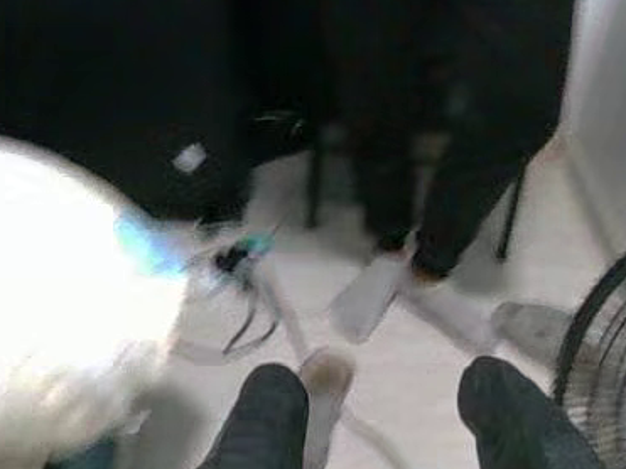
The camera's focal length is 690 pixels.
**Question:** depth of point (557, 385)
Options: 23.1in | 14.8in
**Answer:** 23.1in

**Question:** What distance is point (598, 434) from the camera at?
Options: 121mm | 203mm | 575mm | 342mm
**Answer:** 575mm

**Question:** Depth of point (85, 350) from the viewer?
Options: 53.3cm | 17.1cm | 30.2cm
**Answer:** 53.3cm

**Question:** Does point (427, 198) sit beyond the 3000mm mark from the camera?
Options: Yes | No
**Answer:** No

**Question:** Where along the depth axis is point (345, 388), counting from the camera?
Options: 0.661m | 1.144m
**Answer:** 1.144m

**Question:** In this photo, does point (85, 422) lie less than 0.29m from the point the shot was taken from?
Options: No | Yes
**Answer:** No

